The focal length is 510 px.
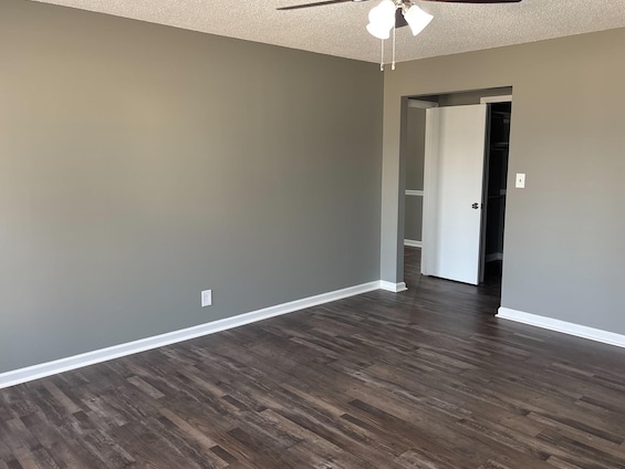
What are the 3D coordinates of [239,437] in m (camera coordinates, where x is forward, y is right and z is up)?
(2.63, -0.37, -1.03)

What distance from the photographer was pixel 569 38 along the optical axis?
3810 millimetres

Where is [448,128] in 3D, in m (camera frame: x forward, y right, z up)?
(5.64, 1.53, 1.18)

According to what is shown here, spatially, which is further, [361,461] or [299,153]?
[299,153]

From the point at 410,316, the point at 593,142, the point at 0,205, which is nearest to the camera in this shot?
the point at 0,205

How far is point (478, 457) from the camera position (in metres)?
2.43

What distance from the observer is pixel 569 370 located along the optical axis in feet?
11.1

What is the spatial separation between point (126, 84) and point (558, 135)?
327 centimetres

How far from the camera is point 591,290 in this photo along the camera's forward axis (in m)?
3.90

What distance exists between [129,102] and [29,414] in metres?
2.02

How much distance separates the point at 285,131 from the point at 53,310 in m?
2.27

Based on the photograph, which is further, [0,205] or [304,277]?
[304,277]

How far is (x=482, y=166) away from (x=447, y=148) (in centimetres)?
47

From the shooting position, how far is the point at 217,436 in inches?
104

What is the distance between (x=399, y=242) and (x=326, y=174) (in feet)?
3.71

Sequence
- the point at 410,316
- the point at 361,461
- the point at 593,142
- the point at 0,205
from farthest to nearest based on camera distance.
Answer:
the point at 410,316, the point at 593,142, the point at 0,205, the point at 361,461

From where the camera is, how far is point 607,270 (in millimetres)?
3795

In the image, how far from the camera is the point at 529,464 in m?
2.37

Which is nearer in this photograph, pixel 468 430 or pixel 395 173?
pixel 468 430

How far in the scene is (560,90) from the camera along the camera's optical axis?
3920 millimetres

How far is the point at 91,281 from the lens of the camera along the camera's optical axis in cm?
347

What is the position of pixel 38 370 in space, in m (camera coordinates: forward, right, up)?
(3.31, -1.75, -0.86)

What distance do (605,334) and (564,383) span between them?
3.08ft
